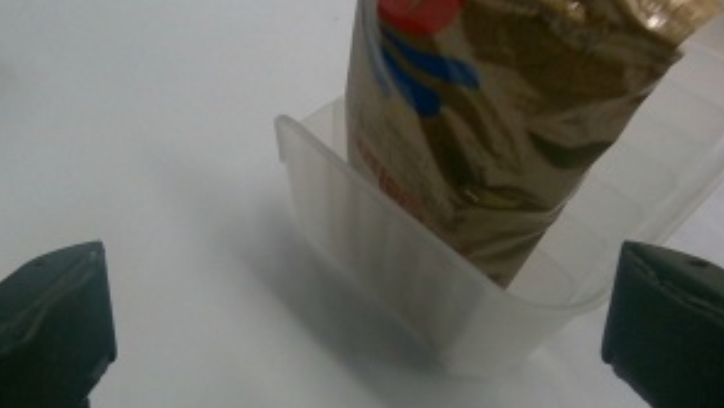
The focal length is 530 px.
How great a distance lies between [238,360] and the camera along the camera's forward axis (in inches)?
9.27

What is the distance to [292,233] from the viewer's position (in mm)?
278

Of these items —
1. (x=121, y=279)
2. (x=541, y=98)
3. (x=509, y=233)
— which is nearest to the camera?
(x=541, y=98)

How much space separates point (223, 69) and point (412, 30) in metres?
0.238

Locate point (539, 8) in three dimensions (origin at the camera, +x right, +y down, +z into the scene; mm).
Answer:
(34, -37, 107)

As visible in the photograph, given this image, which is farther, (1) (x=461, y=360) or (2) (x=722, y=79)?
(2) (x=722, y=79)

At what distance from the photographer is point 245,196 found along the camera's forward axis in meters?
0.289

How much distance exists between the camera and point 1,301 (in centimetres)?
6.5

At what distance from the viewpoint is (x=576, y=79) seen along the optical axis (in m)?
0.111

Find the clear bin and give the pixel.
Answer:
(382, 243)

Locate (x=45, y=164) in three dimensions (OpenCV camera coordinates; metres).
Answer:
(-0.183, -0.023, 0.292)

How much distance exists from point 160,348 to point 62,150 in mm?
144

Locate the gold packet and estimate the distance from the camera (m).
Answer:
(507,86), 0.126 m

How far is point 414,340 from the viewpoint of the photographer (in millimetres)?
246

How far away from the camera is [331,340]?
245 millimetres

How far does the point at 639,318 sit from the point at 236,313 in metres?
0.197

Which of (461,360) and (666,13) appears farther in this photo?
(461,360)

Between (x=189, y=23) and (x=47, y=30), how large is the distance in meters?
0.099

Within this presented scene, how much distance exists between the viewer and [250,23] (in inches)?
14.95
